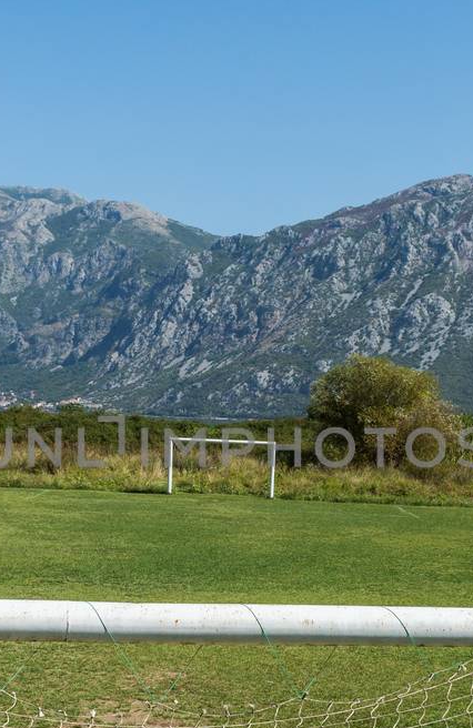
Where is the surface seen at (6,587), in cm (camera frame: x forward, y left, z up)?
(1242, 210, -205)

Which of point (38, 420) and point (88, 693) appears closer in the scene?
point (88, 693)

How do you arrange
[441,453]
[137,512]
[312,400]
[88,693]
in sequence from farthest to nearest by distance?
[312,400], [441,453], [137,512], [88,693]

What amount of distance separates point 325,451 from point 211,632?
101 feet

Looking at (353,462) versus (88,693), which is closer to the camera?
(88,693)

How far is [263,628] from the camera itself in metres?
3.33

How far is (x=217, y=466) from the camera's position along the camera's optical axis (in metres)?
30.7

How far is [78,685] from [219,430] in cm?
3195

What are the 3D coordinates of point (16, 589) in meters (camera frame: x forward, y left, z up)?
(12.30, 1.99, -2.05)

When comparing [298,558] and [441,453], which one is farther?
[441,453]

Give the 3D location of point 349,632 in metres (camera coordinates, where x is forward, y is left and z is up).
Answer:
(3.41, -0.28, -0.67)

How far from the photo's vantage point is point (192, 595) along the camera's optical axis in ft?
39.5

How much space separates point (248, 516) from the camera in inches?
857

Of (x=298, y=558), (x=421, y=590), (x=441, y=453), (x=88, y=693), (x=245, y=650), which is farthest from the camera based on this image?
(x=441, y=453)

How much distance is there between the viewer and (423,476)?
30660mm

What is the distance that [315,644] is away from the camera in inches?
134

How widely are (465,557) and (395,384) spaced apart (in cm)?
1978

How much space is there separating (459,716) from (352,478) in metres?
20.6

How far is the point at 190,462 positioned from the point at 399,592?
747 inches

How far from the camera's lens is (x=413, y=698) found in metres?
8.96

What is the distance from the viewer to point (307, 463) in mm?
33954

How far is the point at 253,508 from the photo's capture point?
2352 centimetres

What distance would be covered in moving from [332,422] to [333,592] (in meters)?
23.6
